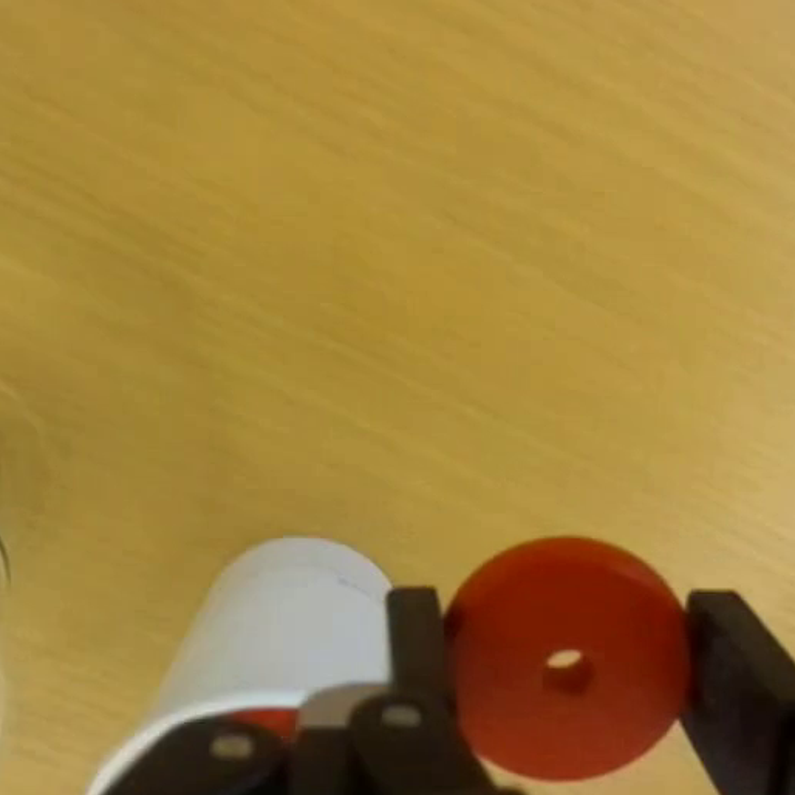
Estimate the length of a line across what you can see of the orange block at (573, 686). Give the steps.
True size: about 3.6 cm
Endpoints: (553, 537), (586, 779)
Size in the image = sqrt((586 - 553)^2 + (779 - 537)^2) = 244 px
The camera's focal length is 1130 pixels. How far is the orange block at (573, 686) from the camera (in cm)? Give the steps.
Distance from the camera = focal length * true size / size in the image = 1130 * 3.6 / 244 = 16.7 cm
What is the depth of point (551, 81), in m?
0.281
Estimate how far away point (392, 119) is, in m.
0.284
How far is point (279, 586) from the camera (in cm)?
28.8
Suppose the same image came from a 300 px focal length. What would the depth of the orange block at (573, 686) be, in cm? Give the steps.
Distance from the camera = focal length * true size / size in the image = 300 * 3.6 / 244 = 4.4 cm
